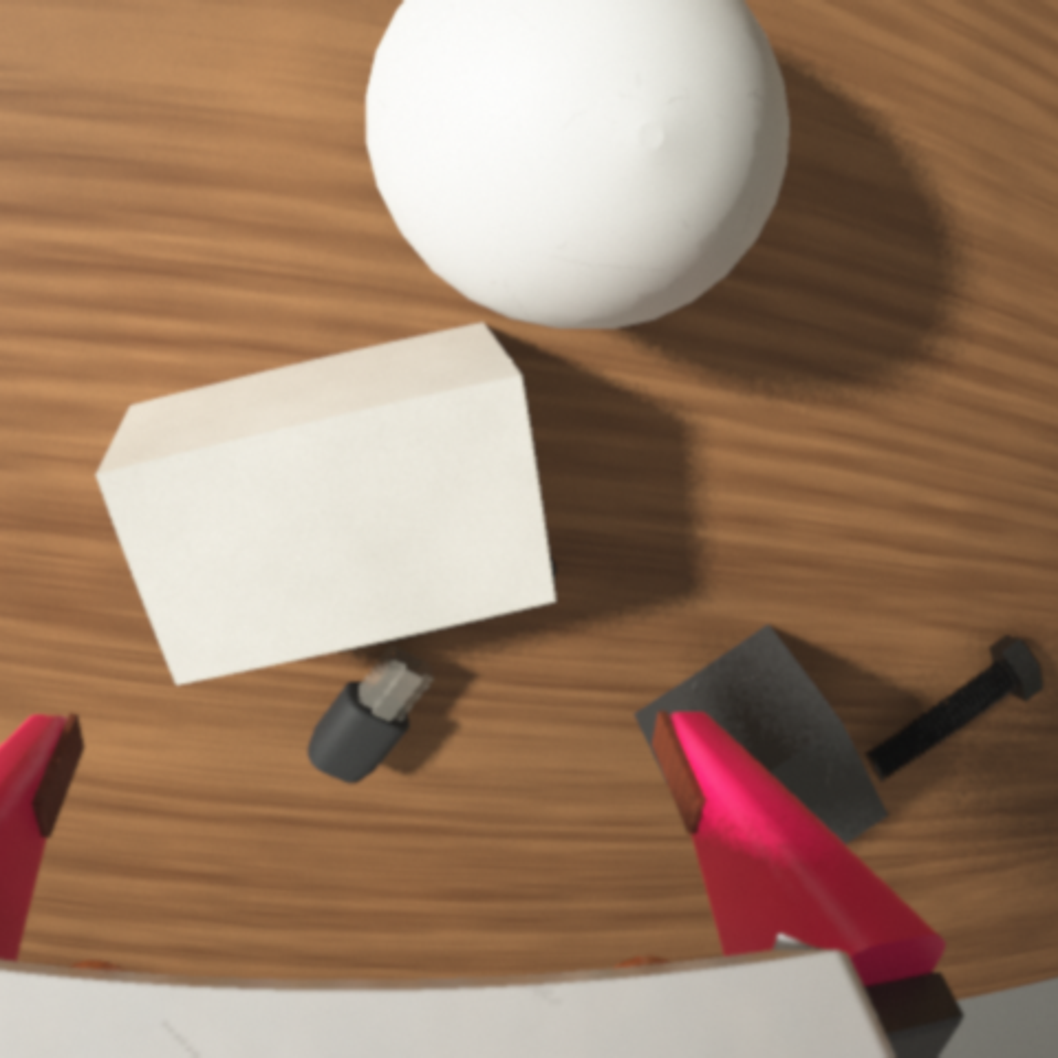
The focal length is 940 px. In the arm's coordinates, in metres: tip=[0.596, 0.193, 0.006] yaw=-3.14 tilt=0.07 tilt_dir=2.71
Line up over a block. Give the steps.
Block: pixel (331, 503)
Where the gripper would land: (343, 497)
Offset right in the picture: about -0.002 m
Offset up in the picture: about -0.001 m
Picture right, in the arm's axes = (cos(yaw), sin(yaw)) = (cos(-3.14), sin(-3.14)) = (-1.000, -0.002)
Picture up, in the arm's axes = (-sin(yaw), cos(yaw)) = (0.002, -1.000)
Move = offset right * picture right + offset up * picture up = -0.002 * (-1.000, -0.002) + (-0.001) * (0.002, -1.000) = (0.002, 0.001) m
New position = tip + move = (0.596, 0.193) + (0.002, 0.001) = (0.598, 0.194) m
Distance to move = sqrt(0.002^2 + 0.001^2) = 0.002 m
Lined up already (within 0.02 m)? 0.002 < 0.02, so yes
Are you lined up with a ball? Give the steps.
Ball: pixel (578, 148)
Where the gripper would land: (343, 497)
Offset right in the picture: about 0.030 m
Offset up in the picture: about 0.065 m
Picture right, in the arm's axes = (cos(yaw), sin(yaw)) = (cos(-3.14), sin(-3.14)) = (-1.000, -0.002)
Picture up, in the arm's axes = (-sin(yaw), cos(yaw)) = (0.002, -1.000)
Move = offset right * picture right + offset up * picture up = 0.030 * (-1.000, -0.002) + 0.065 * (0.002, -1.000) = (-0.030, -0.065) m
New position = tip + move = (0.596, 0.193) + (-0.030, -0.065) = (0.566, 0.128) m
Distance to move = sqrt((-0.030)^2 + (-0.065)^2) = 0.072 m
Lined up (within 0.02 m)? 0.072 >= 0.02, so no
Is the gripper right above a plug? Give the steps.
Plug: pixel (369, 717)
Where the gripper would land: (343, 497)
Offset right in the picture: about 0.007 m
Offset up in the picture: about -0.069 m
Picture right, in the arm's axes = (cos(yaw), sin(yaw)) = (cos(-3.14), sin(-3.14)) = (-1.000, -0.002)
Picture up, in the arm's axes = (-sin(yaw), cos(yaw)) = (0.002, -1.000)
Move = offset right * picture right + offset up * picture up = 0.007 * (-1.000, -0.002) + (-0.069) * (0.002, -1.000) = (-0.007, 0.069) m
New position = tip + move = (0.596, 0.193) + (-0.007, 0.069) = (0.589, 0.262) m
Distance to move = sqrt((-0.007)^2 + 0.069^2) = 0.069 m
Lined up (within 0.02 m)? 0.069 >= 0.02, so no
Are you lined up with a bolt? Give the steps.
Bolt: pixel (962, 706)
Where the gripper would land: (343, 497)
Offset right in the picture: about 0.186 m
Offset up in the picture: about -0.084 m
Picture right, in the arm's axes = (cos(yaw), sin(yaw)) = (cos(-3.14), sin(-3.14)) = (-1.000, -0.002)
Picture up, in the arm's axes = (-sin(yaw), cos(yaw)) = (0.002, -1.000)
Move = offset right * picture right + offset up * picture up = 0.186 * (-1.000, -0.002) + (-0.084) * (0.002, -1.000) = (-0.186, 0.084) m
New position = tip + move = (0.596, 0.193) + (-0.186, 0.084) = (0.410, 0.277) m
Distance to move = sqrt((-0.186)^2 + 0.084^2) = 0.204 m
Lined up (within 0.02 m)? 0.204 >= 0.02, so no
